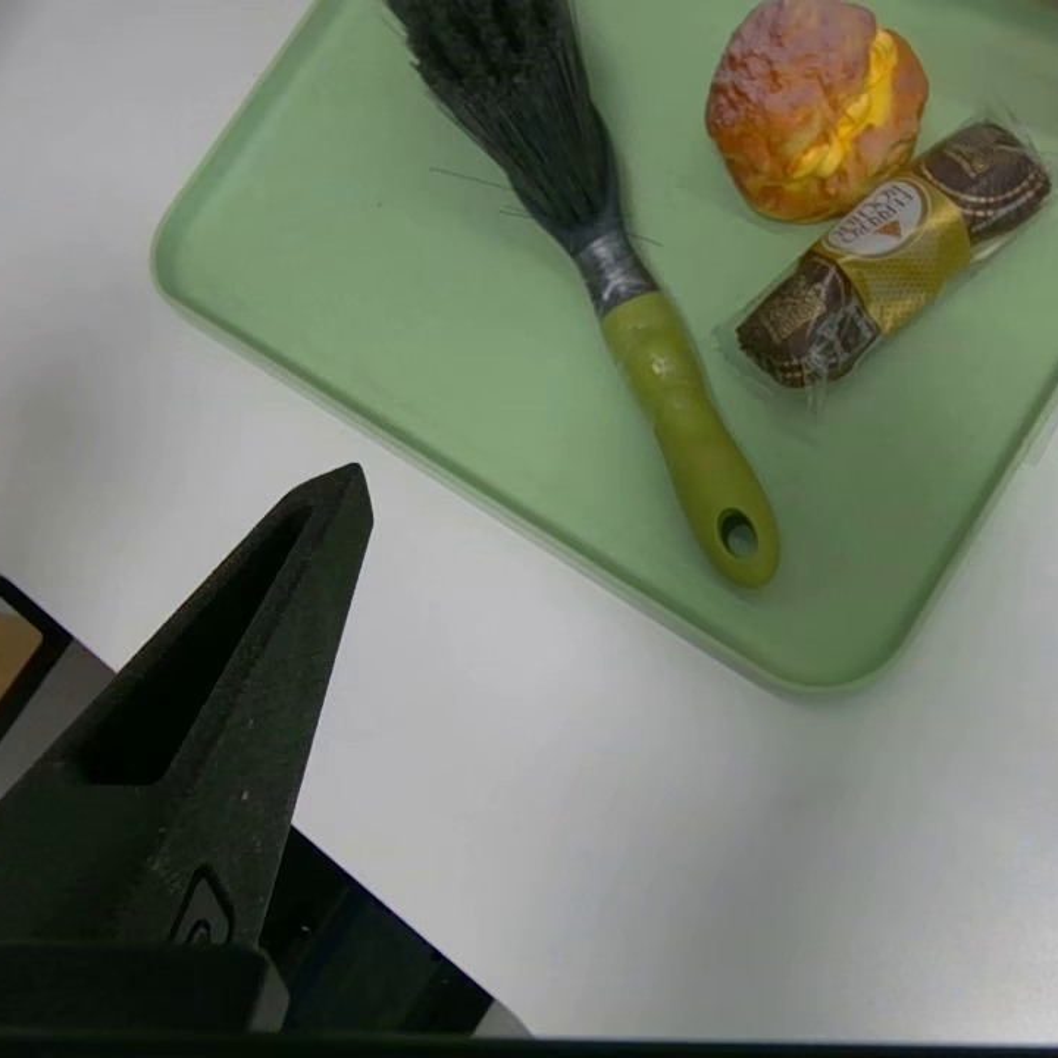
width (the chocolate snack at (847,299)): 4.0 centimeters.
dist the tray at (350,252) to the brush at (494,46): 13.2 centimeters.
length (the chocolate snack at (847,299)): 11.3 centimeters.
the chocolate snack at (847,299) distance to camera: 32.1 centimeters.
